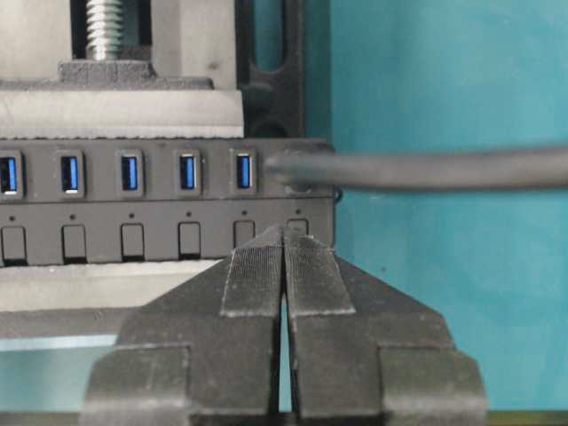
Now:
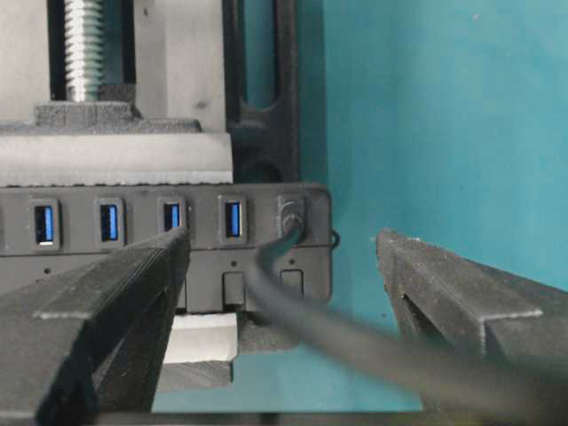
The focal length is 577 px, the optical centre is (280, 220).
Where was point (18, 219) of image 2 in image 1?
[45, 169]
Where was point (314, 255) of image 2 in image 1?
[319, 205]
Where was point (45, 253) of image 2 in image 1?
[71, 200]
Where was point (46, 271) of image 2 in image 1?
[71, 217]
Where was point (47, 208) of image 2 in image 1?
[72, 158]
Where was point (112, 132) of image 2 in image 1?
[131, 89]
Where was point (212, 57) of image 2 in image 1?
[224, 20]
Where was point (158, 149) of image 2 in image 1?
[174, 105]
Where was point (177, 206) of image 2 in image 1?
[191, 158]
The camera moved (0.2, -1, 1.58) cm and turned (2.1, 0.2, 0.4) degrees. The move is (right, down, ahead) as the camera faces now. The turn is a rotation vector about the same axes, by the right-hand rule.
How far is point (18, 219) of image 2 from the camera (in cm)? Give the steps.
Match in image 1: (45, 169)
Lens distortion: small
Corrected for the turn = (45, 169) rotated by (-2.1, -0.2, -0.4) degrees = (43, 192)
Shift in y = 192 - 219 = -27 px
Pixels from centre = 192 - 220 = -28 px
Depth = (focal length * move down - pixels from centre * move ahead) / shift = (577 * (-1) - (-28) * 1.58) / (-27) = (-577 - (-44.24)) / (-27) = -532.76 / (-27) = 19.7 cm
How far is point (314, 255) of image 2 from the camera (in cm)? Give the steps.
Match in image 1: (319, 205)
Lens distortion: small
Corrected for the turn = (319, 205) rotated by (-2.1, -0.2, -0.4) degrees = (317, 226)
Shift in y = 226 - 255 = -29 px
Pixels from centre = 226 - 220 = 6 px
Depth = (focal length * move down - pixels from centre * move ahead) / shift = (577 * (-1) - 6 * 1.58) / (-29) = (-577 - 9.48) / (-29) = -586.48 / (-29) = 20.2 cm
